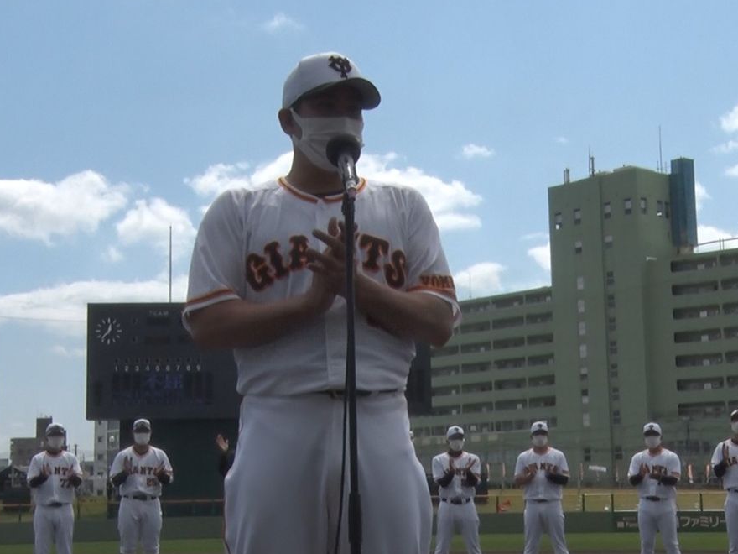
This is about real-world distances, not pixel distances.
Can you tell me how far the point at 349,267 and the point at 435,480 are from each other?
54.7 feet

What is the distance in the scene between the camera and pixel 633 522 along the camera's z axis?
111 ft

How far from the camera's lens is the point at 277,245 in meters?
3.46

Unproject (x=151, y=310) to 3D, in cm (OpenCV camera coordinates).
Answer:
(-632, 98, 3367)

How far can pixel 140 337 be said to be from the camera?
3329cm

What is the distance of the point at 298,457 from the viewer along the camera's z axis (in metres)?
3.23

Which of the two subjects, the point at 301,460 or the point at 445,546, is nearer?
the point at 301,460

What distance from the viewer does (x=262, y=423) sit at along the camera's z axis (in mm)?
3314

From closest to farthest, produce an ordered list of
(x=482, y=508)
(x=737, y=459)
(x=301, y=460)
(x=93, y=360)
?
1. (x=301, y=460)
2. (x=737, y=459)
3. (x=93, y=360)
4. (x=482, y=508)

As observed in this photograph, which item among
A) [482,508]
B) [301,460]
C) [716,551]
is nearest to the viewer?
[301,460]

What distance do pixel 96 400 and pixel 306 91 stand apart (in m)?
30.6

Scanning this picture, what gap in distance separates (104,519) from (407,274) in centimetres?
3485

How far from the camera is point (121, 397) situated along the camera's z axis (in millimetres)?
33052

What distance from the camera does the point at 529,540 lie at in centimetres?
1834

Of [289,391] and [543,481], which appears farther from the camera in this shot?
[543,481]

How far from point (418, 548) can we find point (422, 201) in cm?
108

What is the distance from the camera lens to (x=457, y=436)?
19.8 metres

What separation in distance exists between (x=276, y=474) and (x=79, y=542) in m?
31.8

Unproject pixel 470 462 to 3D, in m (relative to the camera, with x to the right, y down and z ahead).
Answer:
(1.70, 3.10, 19.44)

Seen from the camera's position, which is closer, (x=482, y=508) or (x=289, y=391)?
(x=289, y=391)

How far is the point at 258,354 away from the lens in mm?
3396

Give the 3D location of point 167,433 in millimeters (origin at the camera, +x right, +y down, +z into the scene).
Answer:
(-6087, 4719, 35002)

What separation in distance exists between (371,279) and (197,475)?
108ft
